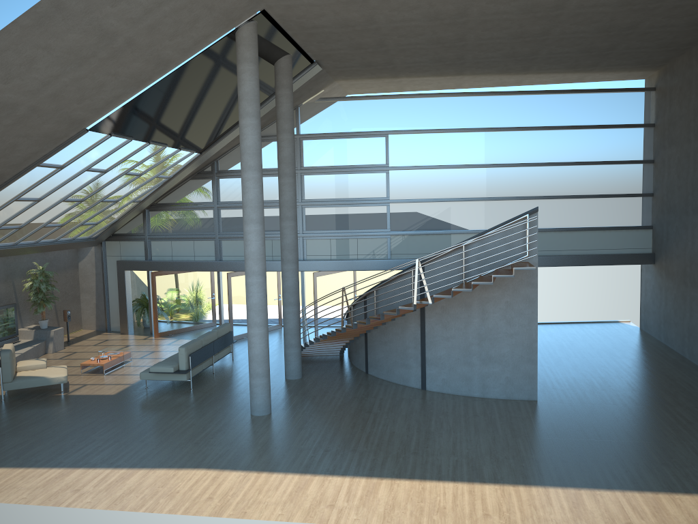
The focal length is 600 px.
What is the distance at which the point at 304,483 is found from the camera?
820 cm

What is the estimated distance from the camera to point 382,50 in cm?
1328

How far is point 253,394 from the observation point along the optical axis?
10.9 metres

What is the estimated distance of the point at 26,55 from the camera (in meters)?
7.98

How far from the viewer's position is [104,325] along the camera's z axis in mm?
19205

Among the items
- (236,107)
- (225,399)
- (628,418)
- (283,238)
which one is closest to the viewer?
(628,418)

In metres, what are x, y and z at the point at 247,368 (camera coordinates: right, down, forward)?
(-2.40, 2.51, 14.22)

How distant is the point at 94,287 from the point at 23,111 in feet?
35.8

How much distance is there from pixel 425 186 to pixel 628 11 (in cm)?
676

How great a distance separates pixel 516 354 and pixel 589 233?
266 inches

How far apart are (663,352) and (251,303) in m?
10.4

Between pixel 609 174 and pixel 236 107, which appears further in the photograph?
pixel 609 174

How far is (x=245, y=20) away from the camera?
405 inches

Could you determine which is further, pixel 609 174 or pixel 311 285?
pixel 311 285

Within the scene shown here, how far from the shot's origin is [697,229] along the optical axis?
13.5m

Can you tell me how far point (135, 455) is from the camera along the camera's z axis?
9284 millimetres

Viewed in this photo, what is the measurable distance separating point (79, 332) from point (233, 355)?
6904mm

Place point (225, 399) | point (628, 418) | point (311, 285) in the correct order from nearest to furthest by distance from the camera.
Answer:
point (628, 418) < point (225, 399) < point (311, 285)

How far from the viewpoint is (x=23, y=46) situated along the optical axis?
7.77 m

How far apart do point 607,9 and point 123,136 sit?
9.43 metres

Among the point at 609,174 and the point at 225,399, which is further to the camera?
the point at 609,174

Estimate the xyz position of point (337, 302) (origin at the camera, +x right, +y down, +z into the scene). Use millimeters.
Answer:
(-328, 1182, 17613)

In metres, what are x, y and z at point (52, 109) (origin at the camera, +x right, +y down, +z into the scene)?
(-4.75, -2.44, 9.70)
